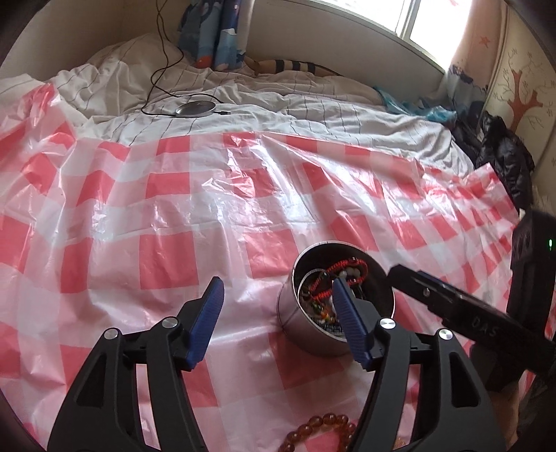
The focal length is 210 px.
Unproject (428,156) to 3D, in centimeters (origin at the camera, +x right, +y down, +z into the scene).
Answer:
(53.1, -24.0, 57.7)

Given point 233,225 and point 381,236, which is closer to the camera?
point 233,225

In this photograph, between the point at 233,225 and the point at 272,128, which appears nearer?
the point at 233,225

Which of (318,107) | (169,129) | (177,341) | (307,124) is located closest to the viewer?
(177,341)

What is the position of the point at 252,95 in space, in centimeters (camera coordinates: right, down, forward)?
(-7.0, -37.9, 54.0)

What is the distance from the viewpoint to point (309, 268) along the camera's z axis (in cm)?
18.4

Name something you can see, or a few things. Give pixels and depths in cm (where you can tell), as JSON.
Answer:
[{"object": "shiny plastic sheet", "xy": [243, 195], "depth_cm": 26.2}, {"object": "thin black cable", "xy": [166, 59]}, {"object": "round silver disc", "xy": [198, 109], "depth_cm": 43.3}, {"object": "white bedding", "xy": [313, 118], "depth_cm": 55.4}, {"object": "round metal tin", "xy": [302, 323], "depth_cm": 14.1}]

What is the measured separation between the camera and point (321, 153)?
1.197 feet

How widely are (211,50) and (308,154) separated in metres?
0.579

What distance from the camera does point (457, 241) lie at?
0.279 meters

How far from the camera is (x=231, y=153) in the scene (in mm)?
312

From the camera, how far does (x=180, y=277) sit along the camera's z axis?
17.5 centimetres

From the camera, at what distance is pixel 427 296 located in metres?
0.113

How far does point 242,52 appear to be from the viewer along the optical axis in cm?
60.4

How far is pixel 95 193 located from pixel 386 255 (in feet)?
1.185

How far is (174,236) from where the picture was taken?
0.194 m

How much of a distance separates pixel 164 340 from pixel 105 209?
0.688ft

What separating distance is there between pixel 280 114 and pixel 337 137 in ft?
0.519
